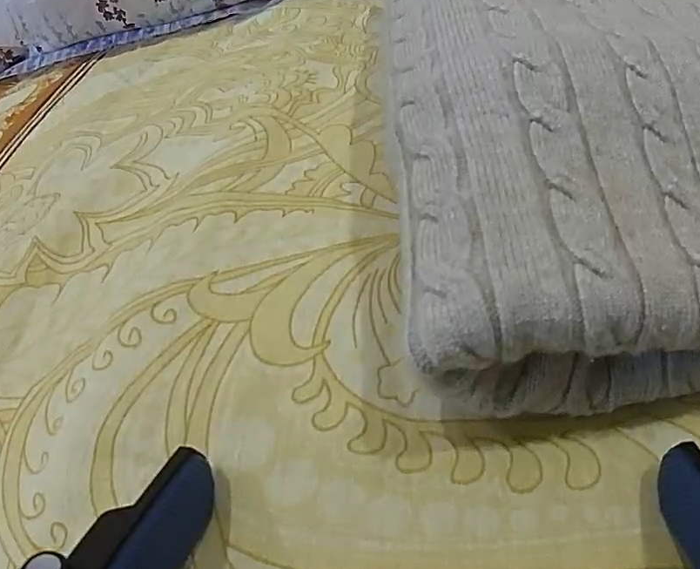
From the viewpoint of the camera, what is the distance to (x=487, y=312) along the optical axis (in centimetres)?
8.8

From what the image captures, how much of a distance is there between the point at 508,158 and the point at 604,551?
83 millimetres

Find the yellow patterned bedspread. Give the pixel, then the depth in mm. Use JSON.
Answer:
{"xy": [181, 278], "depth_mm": 153}

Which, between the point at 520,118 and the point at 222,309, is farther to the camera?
the point at 222,309

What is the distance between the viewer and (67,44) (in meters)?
0.318

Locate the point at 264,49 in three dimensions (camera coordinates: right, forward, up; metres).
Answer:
(-0.048, 0.259, 0.122)

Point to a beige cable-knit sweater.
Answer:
(686, 191)

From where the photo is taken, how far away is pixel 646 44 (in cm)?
11.8

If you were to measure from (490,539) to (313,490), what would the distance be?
0.124 ft

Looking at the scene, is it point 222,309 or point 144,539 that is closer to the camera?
point 144,539

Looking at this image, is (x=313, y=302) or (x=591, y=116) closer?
(x=591, y=116)

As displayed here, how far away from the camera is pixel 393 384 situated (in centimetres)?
12.1

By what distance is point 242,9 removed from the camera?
1.004 ft

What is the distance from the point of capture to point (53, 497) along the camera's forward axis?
110mm

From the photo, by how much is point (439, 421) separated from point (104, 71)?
11.83 inches

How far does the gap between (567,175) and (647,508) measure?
7.2cm

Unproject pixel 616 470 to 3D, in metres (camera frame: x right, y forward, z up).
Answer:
(0.055, 0.098, -0.040)

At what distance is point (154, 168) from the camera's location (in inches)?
7.90

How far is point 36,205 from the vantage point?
0.662 feet
